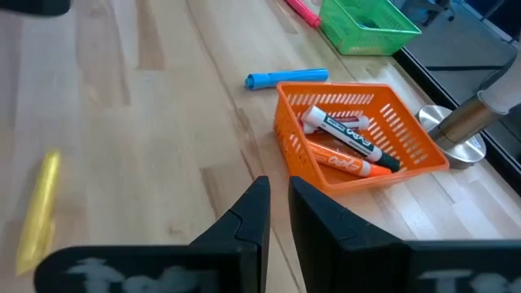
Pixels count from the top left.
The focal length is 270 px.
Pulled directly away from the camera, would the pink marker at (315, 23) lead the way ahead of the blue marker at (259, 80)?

yes

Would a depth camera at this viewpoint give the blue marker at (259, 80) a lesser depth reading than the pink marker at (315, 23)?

yes

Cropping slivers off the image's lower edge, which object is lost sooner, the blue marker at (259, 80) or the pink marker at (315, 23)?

the blue marker

